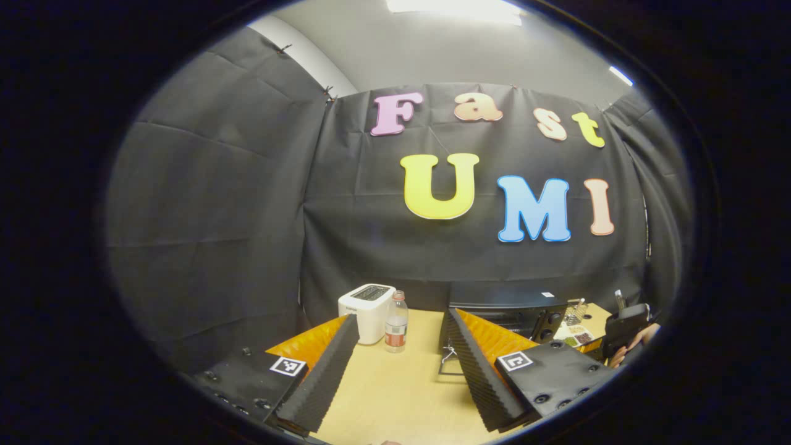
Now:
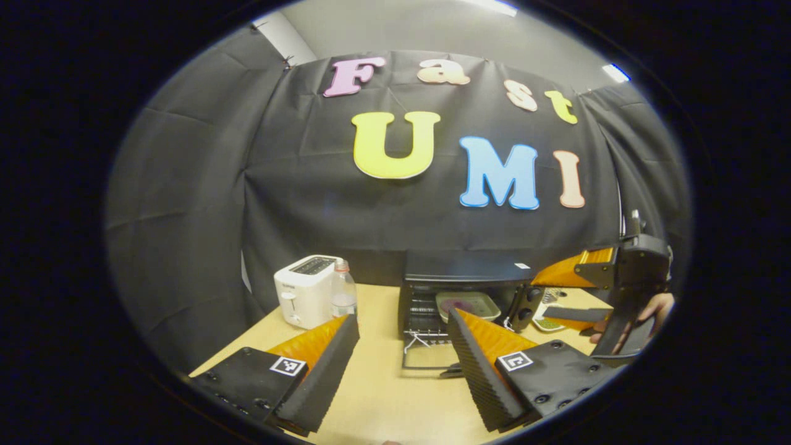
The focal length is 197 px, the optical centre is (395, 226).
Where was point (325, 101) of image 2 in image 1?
[373, 140]
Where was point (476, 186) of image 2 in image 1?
[513, 223]
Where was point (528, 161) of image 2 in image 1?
[560, 194]
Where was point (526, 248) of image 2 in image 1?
[557, 276]
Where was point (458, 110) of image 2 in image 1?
[494, 148]
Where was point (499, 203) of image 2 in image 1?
[533, 237]
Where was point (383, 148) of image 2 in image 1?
[430, 191]
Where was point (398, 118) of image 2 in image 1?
[442, 161]
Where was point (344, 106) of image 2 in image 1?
[391, 146]
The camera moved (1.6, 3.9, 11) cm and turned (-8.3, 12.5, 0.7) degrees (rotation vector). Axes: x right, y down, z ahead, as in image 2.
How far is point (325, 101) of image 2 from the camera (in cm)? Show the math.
Same point in image 1: (373, 140)
Lens distortion: too large to triangulate
Depth by eye ≈ 74.1 cm
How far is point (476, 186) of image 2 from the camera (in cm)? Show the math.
Same point in image 1: (513, 223)
Lens distortion: too large to triangulate
Depth by eye ≈ 72.2 cm
